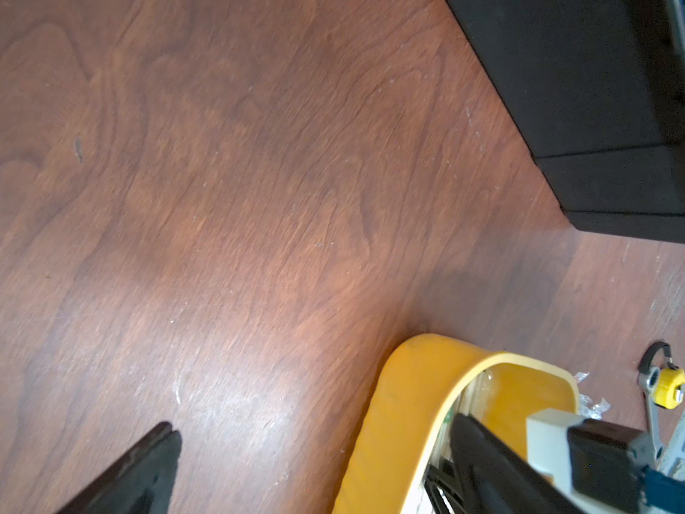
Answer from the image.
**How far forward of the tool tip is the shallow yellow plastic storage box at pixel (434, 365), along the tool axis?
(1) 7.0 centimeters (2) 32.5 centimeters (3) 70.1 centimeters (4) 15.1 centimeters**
1

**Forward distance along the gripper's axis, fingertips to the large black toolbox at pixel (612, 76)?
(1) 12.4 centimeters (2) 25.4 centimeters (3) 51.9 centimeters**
1

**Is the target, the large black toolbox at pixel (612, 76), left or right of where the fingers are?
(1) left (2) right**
2

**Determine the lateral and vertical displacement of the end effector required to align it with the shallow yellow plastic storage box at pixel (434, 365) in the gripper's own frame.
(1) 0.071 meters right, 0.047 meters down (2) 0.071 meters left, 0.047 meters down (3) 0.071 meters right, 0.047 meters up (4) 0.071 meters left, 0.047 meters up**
1

